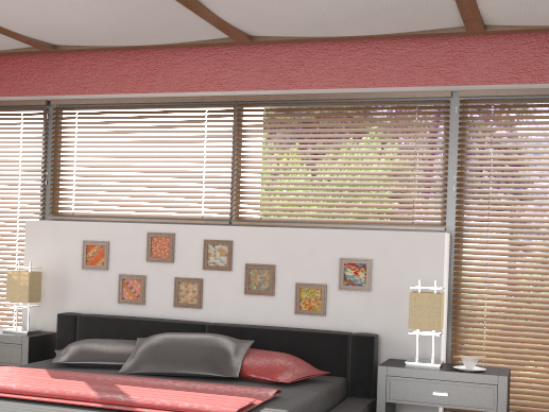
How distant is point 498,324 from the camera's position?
19.7ft

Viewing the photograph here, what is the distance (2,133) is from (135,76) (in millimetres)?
1232

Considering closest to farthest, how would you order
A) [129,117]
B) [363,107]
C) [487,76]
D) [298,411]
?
[298,411] → [487,76] → [363,107] → [129,117]

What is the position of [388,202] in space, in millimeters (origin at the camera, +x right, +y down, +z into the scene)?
(724, -22, 6156)

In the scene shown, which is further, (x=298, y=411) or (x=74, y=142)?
(x=74, y=142)

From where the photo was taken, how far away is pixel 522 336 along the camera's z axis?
5895 millimetres

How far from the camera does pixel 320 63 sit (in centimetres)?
615

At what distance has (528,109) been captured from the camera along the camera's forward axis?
6027 millimetres

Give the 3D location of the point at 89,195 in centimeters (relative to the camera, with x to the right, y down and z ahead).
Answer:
(-134, -7, 674)

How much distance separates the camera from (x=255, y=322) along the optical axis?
6.08 metres

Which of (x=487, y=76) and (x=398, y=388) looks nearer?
(x=398, y=388)

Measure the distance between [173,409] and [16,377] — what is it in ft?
3.36

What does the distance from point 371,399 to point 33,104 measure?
328 cm

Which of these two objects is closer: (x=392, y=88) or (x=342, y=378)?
(x=342, y=378)

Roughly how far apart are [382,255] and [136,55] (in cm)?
220

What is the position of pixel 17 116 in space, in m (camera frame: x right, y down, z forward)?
(-1.94, -0.68, 7.02)

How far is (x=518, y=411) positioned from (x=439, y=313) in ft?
3.06

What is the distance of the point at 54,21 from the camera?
5.38m

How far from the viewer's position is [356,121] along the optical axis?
6312 mm

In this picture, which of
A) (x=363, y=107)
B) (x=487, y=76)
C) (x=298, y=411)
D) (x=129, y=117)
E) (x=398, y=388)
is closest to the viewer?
(x=298, y=411)

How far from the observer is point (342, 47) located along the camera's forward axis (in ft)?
20.1

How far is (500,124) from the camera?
236 inches

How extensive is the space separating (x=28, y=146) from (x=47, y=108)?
31 cm
